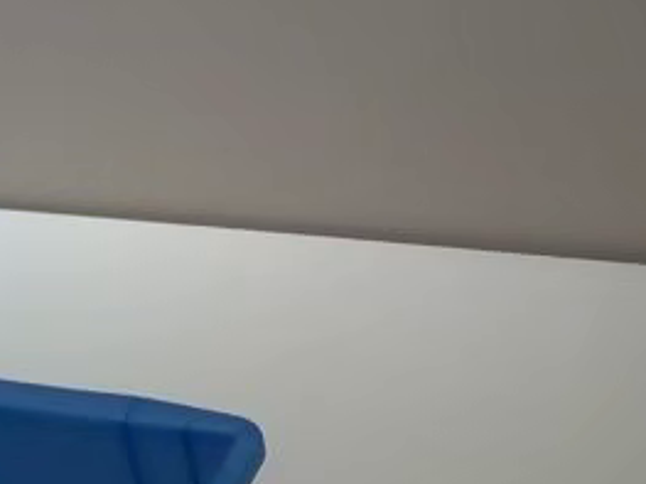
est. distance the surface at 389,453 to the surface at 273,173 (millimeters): 219
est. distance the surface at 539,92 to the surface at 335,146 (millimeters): 120
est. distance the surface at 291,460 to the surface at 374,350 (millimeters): 85
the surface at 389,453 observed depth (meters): 0.415
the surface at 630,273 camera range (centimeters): 50.9
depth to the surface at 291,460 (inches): 16.4
